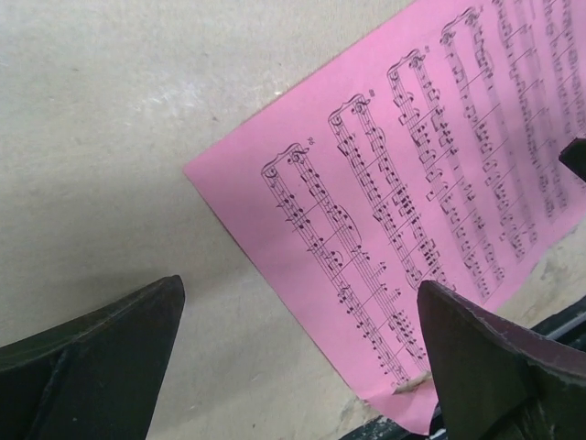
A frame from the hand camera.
which farther the spot at pixel <380, 324> vs the spot at pixel <57, 418> = spot at pixel <380, 324>
the spot at pixel <175, 162> z distance from camera (centimeters) = 15
closer to viewer the spot at pixel <41, 336> vs the spot at pixel <359, 113> = spot at pixel <41, 336>
the spot at pixel <71, 334> z distance from camera (centimeters) = 9
lens-to-spot at pixel <116, 280> distance (centimeters) = 15
point-to-point distance the spot at pixel <380, 324>–the spot at pixel <116, 280> (centimeters) = 14
